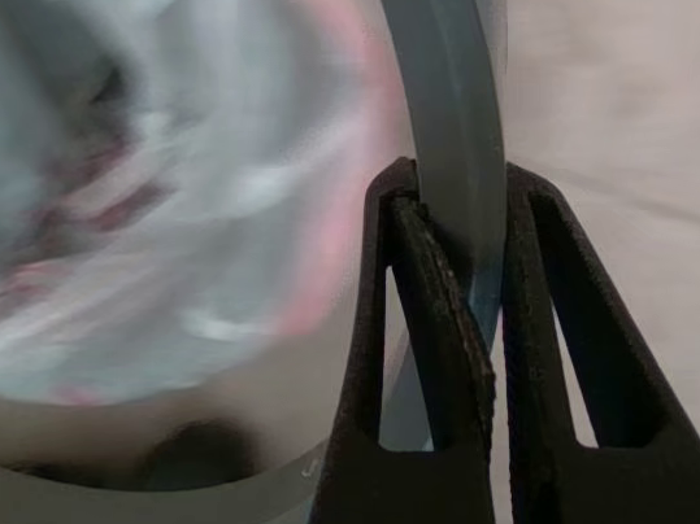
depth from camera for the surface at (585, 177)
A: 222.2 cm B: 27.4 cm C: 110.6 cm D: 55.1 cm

D: 55.1 cm

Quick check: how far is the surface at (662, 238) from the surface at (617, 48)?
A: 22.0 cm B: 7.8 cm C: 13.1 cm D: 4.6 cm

C: 13.1 cm

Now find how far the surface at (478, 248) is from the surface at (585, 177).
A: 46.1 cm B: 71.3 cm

A: 46.1 cm

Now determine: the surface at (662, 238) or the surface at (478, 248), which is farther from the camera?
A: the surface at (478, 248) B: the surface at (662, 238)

B: the surface at (662, 238)

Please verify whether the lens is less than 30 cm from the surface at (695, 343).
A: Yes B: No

B: No

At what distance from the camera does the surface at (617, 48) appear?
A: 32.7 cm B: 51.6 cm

B: 51.6 cm

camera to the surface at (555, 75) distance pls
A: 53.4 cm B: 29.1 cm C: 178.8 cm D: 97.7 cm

A: 53.4 cm

